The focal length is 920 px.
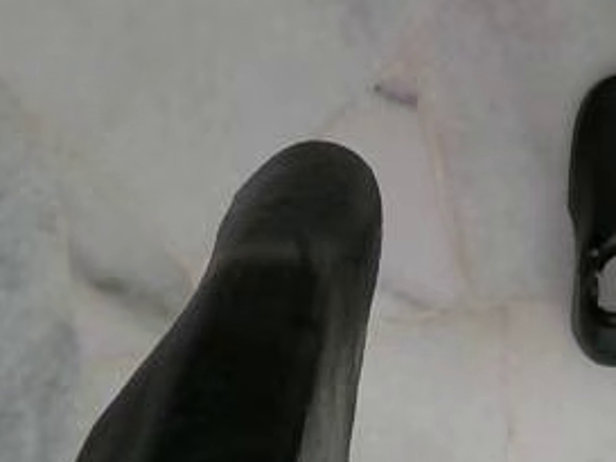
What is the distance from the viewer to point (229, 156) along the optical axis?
68.5cm

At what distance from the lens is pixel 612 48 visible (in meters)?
0.600

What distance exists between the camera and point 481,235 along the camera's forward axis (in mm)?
645

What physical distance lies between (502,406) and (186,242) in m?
0.261

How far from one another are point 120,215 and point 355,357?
0.639 metres

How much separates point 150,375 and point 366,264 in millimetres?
30

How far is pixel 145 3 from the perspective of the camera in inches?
26.91

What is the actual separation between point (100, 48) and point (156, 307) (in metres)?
0.196

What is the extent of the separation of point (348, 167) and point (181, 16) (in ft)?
1.980

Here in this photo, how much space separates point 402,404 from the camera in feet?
2.232

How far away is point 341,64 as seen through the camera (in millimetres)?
652

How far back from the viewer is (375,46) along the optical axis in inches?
25.33

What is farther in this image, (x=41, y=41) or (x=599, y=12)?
(x=41, y=41)

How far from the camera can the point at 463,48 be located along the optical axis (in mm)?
627

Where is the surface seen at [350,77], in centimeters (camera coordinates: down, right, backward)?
(-10.8, 3.2, -65.2)

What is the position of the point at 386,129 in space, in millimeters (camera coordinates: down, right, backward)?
(-71, 57, -651)

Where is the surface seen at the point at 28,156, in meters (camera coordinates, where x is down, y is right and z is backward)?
(-0.056, -0.204, -0.724)

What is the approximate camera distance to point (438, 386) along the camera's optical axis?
0.671m

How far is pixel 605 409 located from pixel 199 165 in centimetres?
34.2
